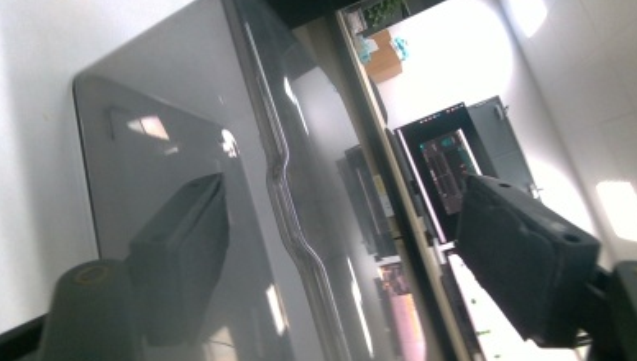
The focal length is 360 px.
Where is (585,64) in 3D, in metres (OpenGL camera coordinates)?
(2.170, 0.944, -2.907)

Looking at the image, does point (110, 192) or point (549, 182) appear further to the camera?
point (549, 182)

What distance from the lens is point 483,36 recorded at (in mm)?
3714

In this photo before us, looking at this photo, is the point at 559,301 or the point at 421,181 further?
the point at 421,181

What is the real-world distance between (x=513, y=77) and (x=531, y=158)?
0.841 meters

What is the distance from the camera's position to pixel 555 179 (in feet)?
11.650

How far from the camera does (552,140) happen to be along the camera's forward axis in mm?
3568

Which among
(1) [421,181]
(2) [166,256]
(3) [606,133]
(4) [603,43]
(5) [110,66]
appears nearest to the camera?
(2) [166,256]

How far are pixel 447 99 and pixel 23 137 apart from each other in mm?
3972

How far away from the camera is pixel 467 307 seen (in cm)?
161.9

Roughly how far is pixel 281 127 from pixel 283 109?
0.043 feet

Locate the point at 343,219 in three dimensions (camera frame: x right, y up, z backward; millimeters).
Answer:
(12, -19, -178)

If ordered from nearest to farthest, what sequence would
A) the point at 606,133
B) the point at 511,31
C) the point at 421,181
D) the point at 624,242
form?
the point at 421,181
the point at 606,133
the point at 624,242
the point at 511,31

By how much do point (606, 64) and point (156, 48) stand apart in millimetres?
3487

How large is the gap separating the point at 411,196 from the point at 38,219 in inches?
67.44

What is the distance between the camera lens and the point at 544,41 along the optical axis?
328.6 centimetres

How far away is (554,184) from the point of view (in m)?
3.553

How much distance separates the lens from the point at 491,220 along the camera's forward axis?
0.274 feet

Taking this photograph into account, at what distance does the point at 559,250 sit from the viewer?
0.065 meters

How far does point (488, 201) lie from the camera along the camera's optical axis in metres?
0.085

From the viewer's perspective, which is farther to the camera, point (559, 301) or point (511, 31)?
point (511, 31)

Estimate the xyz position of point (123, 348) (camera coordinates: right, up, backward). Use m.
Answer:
(-0.024, -0.021, -0.044)

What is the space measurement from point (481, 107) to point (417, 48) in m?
0.917
